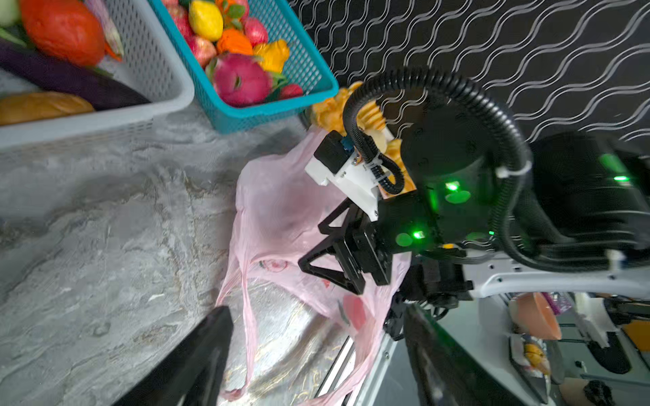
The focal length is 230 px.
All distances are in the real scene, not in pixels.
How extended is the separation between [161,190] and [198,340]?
1.027ft

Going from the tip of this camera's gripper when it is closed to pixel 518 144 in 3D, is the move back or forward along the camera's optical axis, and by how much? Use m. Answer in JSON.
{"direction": "forward", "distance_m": 0.031}

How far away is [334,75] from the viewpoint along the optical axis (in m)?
0.711

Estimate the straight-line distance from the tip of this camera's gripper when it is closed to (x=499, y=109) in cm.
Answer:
13.2

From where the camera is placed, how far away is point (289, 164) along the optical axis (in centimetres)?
37.1

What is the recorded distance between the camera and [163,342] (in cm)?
26.4

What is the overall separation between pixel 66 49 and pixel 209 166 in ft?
0.651

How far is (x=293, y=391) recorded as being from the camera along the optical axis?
31.5cm

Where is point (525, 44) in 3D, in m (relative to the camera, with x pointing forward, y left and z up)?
(0.423, -0.386, 0.254)

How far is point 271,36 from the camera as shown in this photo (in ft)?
1.702

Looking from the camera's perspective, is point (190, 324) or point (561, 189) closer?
point (561, 189)

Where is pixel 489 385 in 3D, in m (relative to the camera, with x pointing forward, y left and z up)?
(0.055, -0.041, -0.044)

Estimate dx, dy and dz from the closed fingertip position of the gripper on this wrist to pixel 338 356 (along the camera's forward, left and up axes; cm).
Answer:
(27.2, -3.2, -20.0)

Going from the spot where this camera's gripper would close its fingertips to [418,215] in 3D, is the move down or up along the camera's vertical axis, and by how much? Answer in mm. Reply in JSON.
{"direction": "up", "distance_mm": 29}

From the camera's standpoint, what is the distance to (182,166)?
347mm

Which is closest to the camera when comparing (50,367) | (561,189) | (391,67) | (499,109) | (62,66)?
(499,109)

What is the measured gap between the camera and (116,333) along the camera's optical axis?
24.7cm

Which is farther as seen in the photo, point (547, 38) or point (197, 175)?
point (547, 38)

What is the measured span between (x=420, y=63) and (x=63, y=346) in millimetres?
732

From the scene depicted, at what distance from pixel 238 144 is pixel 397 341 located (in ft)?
1.491

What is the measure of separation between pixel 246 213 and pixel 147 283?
0.138m

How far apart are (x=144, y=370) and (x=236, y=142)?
0.315 meters

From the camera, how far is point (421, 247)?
0.222m

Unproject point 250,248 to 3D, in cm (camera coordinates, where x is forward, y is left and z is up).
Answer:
(31.1, 9.5, -7.4)

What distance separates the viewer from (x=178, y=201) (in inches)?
12.88

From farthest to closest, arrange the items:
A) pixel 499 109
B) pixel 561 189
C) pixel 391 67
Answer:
pixel 391 67, pixel 561 189, pixel 499 109
